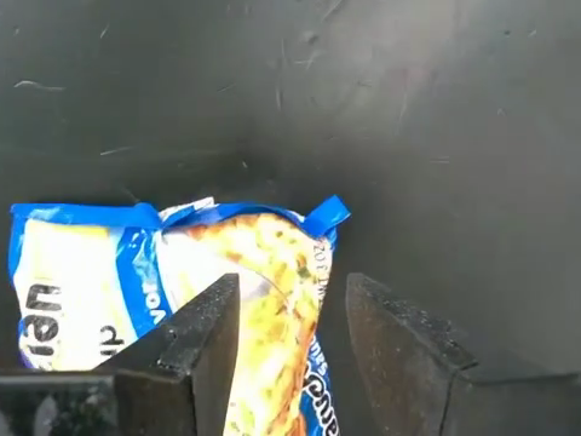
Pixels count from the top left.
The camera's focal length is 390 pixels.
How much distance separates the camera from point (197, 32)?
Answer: 13.2 cm
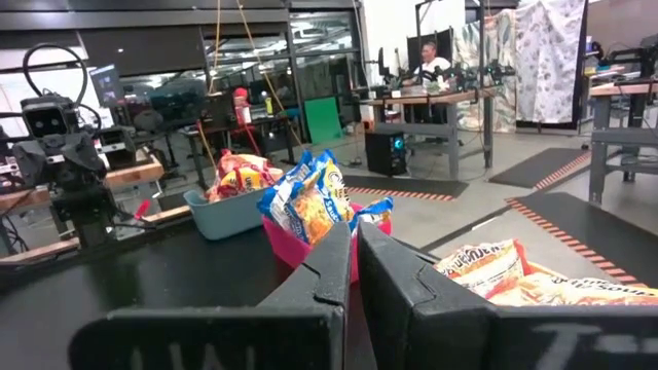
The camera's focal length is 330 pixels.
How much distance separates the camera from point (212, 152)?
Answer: 495.1 cm
